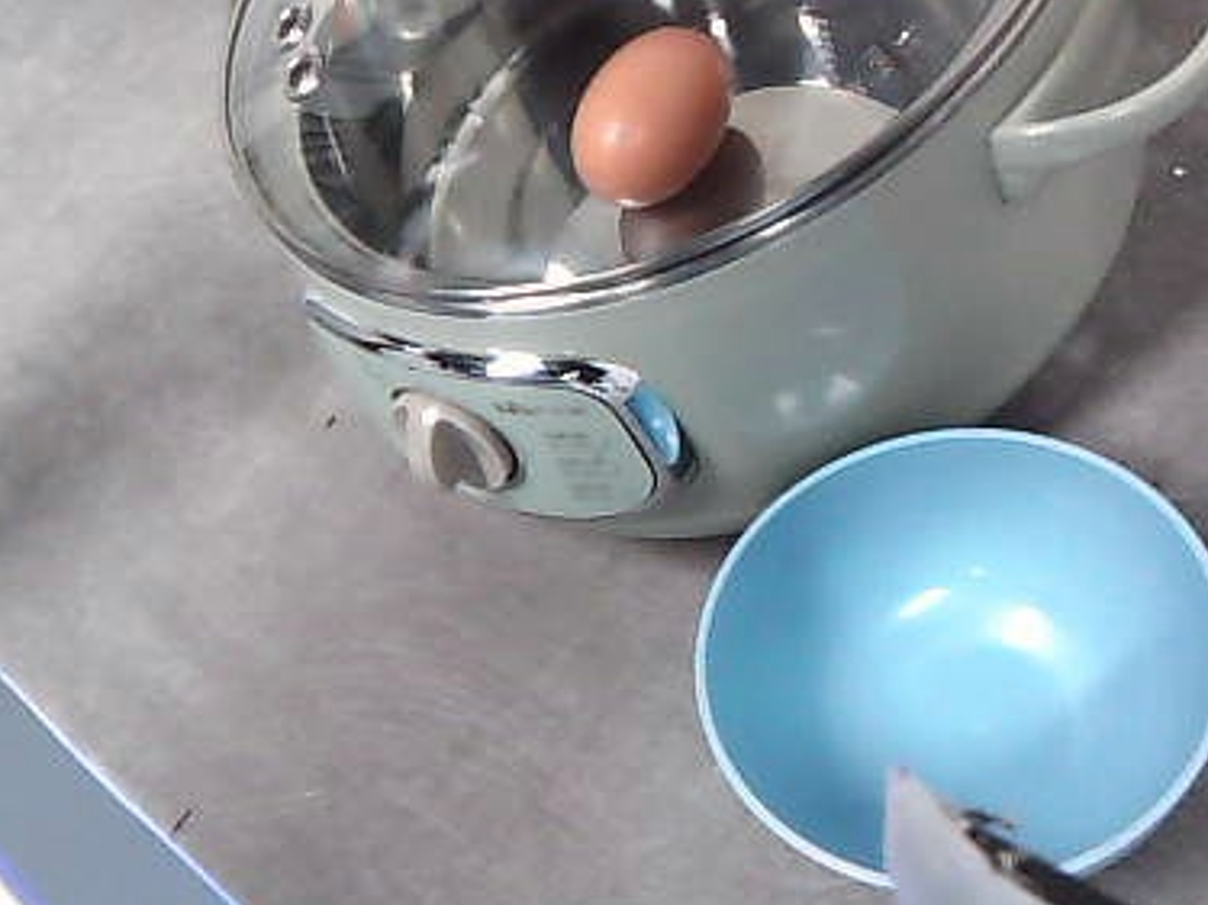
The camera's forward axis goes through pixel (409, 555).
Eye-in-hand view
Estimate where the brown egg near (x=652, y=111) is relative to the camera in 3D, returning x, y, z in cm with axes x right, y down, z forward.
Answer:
(7.1, -13.1, 42.7)
